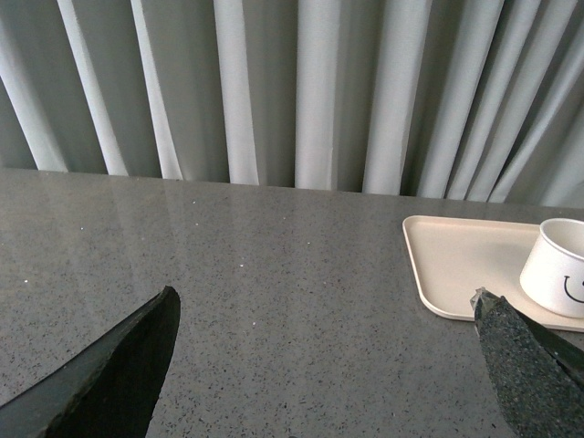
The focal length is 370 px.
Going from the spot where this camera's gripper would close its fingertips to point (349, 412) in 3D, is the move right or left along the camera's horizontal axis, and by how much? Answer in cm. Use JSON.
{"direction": "right", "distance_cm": 4.3}

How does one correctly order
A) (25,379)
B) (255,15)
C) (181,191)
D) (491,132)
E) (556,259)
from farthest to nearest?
(181,191) → (491,132) → (255,15) → (556,259) → (25,379)

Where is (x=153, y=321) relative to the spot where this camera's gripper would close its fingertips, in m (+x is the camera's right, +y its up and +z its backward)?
(-0.040, -0.001, 0.019)

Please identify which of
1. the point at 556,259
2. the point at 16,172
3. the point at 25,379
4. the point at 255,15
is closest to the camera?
the point at 25,379

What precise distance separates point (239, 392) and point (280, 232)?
0.275 metres

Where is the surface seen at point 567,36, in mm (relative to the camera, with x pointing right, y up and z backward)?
(390, 267, -511)

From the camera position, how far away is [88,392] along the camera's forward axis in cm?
6.2

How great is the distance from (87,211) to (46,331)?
27.4 cm

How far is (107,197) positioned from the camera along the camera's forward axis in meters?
0.656

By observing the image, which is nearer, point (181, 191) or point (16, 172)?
point (181, 191)

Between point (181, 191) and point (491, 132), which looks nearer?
point (491, 132)

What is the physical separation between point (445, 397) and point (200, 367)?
0.765 feet

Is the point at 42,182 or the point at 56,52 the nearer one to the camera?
the point at 56,52

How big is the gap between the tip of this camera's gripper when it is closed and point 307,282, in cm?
36.9

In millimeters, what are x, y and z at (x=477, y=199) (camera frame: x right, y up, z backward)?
(344, 47, -668)

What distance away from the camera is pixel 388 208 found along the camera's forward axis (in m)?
0.640

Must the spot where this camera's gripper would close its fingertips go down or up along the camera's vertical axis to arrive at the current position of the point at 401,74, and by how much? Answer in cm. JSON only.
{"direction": "up", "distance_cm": 25.0}

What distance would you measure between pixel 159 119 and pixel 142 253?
25.8cm

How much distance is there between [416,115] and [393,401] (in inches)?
18.42

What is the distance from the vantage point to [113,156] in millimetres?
708

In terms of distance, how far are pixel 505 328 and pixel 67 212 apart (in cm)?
67.9

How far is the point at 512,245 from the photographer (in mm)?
544

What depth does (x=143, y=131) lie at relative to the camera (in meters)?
0.704

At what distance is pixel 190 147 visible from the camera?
686mm

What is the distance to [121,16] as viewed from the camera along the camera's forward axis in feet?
1.920

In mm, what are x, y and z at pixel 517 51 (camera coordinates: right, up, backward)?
(322, 246, -512)

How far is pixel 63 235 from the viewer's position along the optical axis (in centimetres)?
55.1
